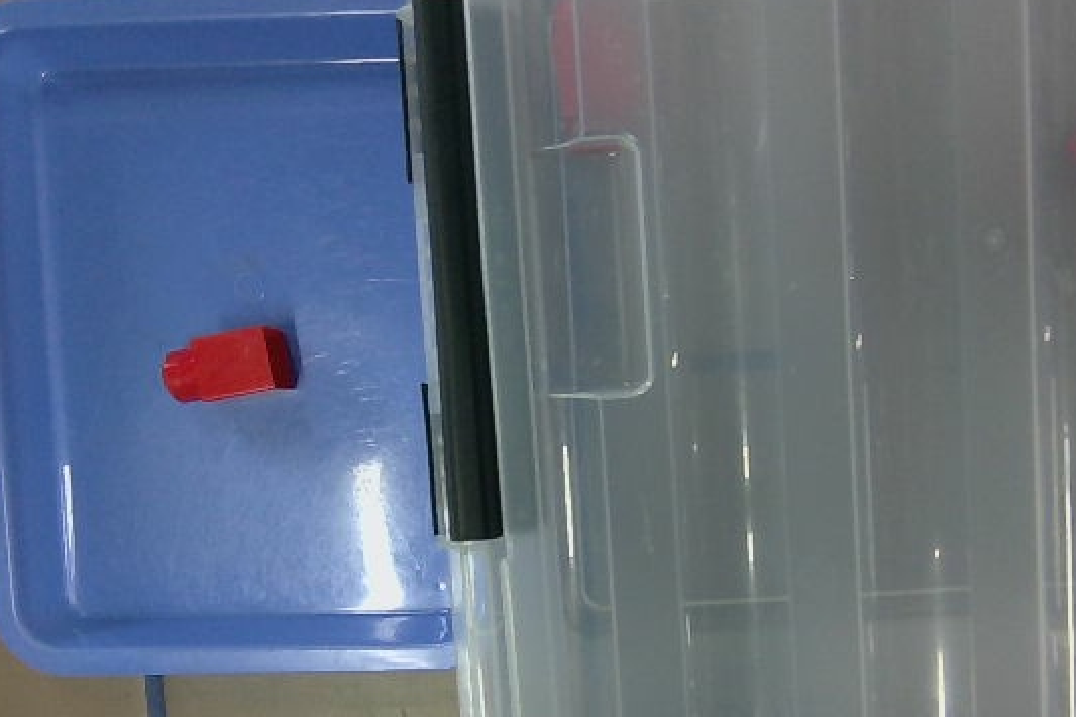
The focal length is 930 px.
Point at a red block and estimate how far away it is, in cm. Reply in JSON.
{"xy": [241, 362], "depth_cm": 45.6}
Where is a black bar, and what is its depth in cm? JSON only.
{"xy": [473, 509], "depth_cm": 31.0}
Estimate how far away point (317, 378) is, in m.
0.48
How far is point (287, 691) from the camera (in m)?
0.50
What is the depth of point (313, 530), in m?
0.49
